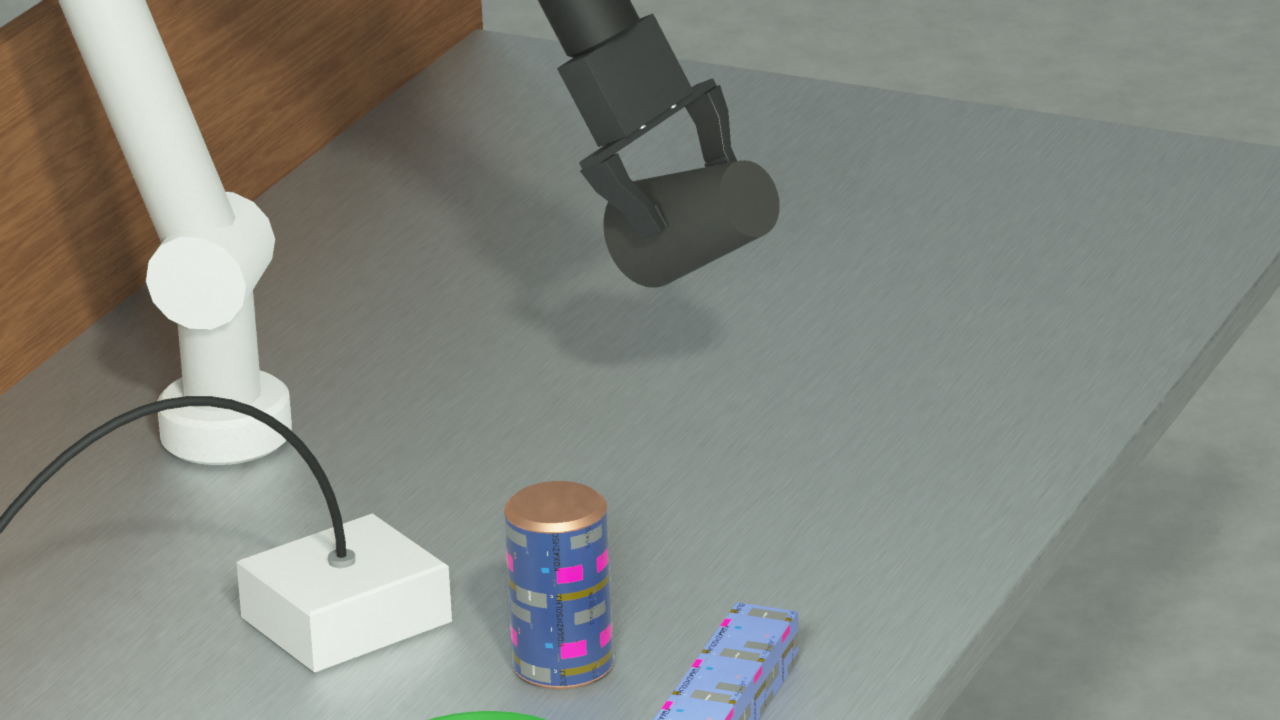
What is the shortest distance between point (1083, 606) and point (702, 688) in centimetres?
207.4

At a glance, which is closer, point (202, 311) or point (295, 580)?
point (295, 580)

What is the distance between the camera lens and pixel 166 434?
10.461 ft

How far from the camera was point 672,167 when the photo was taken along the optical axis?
3.623 meters

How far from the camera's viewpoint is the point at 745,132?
3682 mm

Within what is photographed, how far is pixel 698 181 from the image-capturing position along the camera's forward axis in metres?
3.029

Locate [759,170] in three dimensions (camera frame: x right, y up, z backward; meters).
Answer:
(0.082, 0.129, -3.036)

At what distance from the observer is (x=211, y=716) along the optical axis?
286.4 centimetres

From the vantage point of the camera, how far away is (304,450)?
113.73 inches

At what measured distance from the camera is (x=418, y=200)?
358.3 centimetres

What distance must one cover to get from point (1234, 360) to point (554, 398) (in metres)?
2.234

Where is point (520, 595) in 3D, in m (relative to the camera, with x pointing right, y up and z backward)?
(-0.077, -0.151, -2.855)

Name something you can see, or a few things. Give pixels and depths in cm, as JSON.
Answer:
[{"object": "cup", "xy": [693, 221], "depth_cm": 302.7}]

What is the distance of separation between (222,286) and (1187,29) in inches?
132.96

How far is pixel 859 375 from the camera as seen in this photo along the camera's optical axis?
128.77 inches

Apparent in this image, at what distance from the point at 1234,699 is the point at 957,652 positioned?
1.793 metres

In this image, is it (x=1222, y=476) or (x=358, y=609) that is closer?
(x=358, y=609)

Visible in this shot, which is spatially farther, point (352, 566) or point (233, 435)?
point (233, 435)
